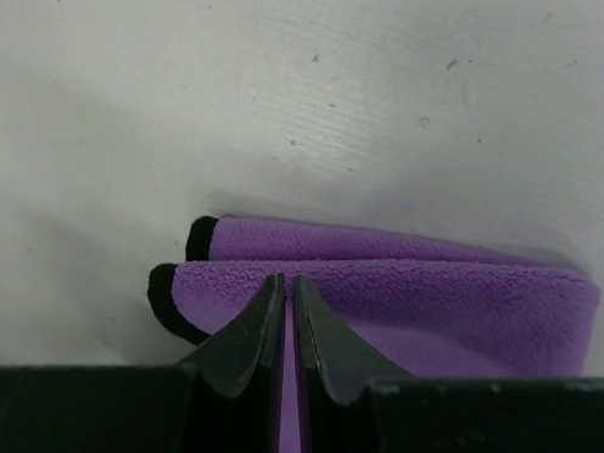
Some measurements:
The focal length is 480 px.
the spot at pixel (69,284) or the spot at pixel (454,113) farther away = the spot at pixel (69,284)
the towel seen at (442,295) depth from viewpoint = 16 cm
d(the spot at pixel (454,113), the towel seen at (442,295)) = 6 cm
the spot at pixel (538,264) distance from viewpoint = 16 cm
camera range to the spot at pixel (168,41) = 18 cm
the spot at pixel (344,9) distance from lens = 15 cm
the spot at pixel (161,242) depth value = 23 cm
